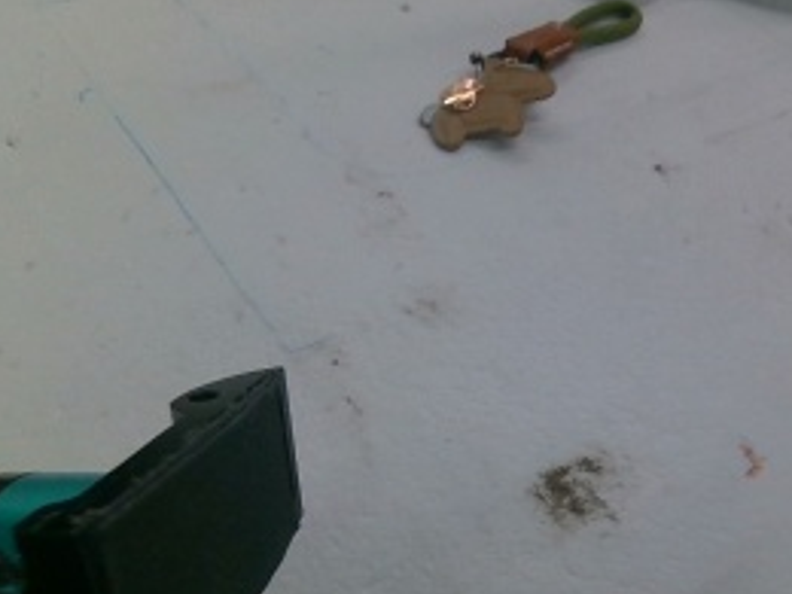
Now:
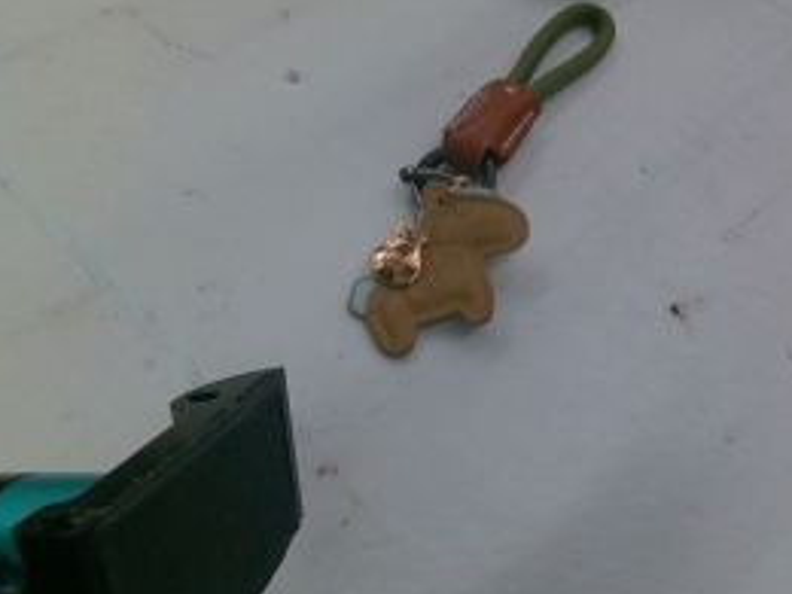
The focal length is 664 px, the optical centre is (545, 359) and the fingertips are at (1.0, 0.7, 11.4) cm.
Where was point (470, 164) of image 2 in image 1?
[521, 57]
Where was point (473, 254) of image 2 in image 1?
[514, 99]
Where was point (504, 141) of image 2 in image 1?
[547, 50]
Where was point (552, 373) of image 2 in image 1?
[558, 180]
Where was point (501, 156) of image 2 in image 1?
[544, 61]
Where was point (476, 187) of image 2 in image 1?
[522, 64]
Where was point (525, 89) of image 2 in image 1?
[569, 30]
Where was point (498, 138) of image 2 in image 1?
[543, 47]
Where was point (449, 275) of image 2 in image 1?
[494, 109]
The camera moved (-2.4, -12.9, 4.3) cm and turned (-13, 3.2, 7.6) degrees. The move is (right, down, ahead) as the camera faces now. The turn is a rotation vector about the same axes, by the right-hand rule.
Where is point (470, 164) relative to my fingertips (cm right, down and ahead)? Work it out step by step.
Same point in image 1: (521, 57)
Lens distortion: small
With the camera's turn undone = (521, 57) rotated by (13, -3.2, -7.6) degrees = (421, -142)
Parallax in y = -142 − 164 = -306 px
Pixels from centre = -142 − 359 = -501 px
Depth = (focal length × move down − pixels from centre × move ahead) ÷ parallax = (664 × (-12.9) − (-501) × 4.3) ÷ (-306) = (-8565.6 − (-2154.3)) ÷ (-306) = -6411.3 ÷ (-306) = 21.0 cm
Right of the camera = (x − centre x) × depth ÷ focal length = (470 − 545) × 21.0 ÷ 664 = -2.4 cm
Down from the camera = (y − centre y) × depth ÷ focal length = (164 − 359) × 21.0 ÷ 664 = -6.2 cm
From the fingertips = (right, down, depth) − fingertips = (-2.4, -6.2, 21.0) − (1.0, 0.7, 11.4) = (-3.4, -6.9, 9.6) cm
Is that point where the fingertips would close? no
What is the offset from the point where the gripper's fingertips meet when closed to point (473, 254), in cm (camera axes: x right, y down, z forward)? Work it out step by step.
Same point in image 1: (514, 99)
Lens distortion: small
With the camera's turn undone = (514, 99) rotated by (13, -3.2, -7.6) degrees = (421, -87)
Parallax in y = -87 − 254 = -341 px
Pixels from centre = -87 − 359 = -446 px
Depth = (focal length × move down − pixels from centre × move ahead) ÷ parallax = (664 × (-12.9) − (-446) × 4.3) ÷ (-341) = (-8565.6 − (-1917.8)) ÷ (-341) = -6647.8 ÷ (-341) = 19.5 cm
Right of the camera = (x − centre x) × depth ÷ focal length = (473 − 545) × 19.5 ÷ 664 = -2.1 cm
Down from the camera = (y − centre y) × depth ÷ focal length = (254 − 359) × 19.5 ÷ 664 = -3.1 cm
From the fingertips = (right, down, depth) − fingertips = (-2.1, -3.1, 19.5) − (1.0, 0.7, 11.4) = (-3.1, -3.8, 8.1) cm
Is that point where the fingertips would close? no
